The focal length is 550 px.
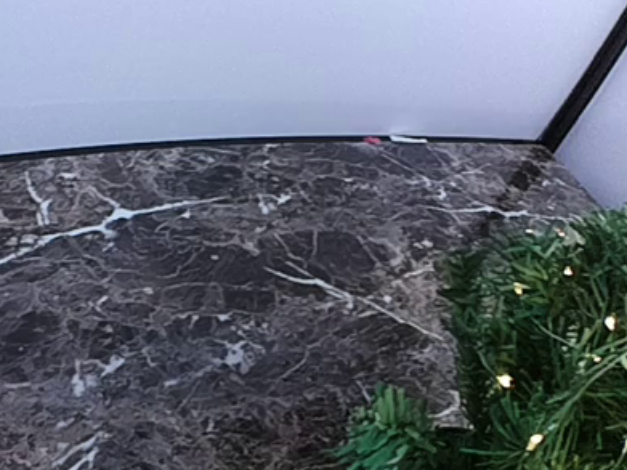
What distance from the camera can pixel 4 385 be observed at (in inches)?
12.06

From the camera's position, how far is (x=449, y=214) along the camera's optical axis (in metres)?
0.631

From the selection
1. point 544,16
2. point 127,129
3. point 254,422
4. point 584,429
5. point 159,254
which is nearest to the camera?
point 584,429

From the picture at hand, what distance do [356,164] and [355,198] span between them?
66 mm

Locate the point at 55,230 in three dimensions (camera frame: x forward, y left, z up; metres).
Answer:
(0.411, 0.208, 0.006)

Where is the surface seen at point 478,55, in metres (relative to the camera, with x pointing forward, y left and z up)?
(0.716, -0.229, 0.250)

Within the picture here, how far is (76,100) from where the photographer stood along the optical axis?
0.479 metres

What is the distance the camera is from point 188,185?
0.507 meters

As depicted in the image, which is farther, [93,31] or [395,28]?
[395,28]

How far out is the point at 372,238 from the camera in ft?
1.792

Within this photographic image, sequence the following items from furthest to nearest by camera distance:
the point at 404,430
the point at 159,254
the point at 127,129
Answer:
the point at 127,129 > the point at 159,254 > the point at 404,430

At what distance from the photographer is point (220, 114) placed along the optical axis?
0.582m

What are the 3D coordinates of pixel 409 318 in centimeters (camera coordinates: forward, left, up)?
(48.4, -8.6, -7.4)

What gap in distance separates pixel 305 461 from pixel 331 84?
0.430 meters

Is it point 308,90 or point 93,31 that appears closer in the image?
point 93,31

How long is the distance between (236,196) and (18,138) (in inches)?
8.72

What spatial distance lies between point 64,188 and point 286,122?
28.1 cm

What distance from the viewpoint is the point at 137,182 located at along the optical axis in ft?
1.591

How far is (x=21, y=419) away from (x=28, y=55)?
0.308 m

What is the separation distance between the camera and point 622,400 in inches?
5.91

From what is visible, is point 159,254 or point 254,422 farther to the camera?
point 159,254

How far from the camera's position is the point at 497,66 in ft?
2.469

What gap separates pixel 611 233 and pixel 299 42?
45.6cm
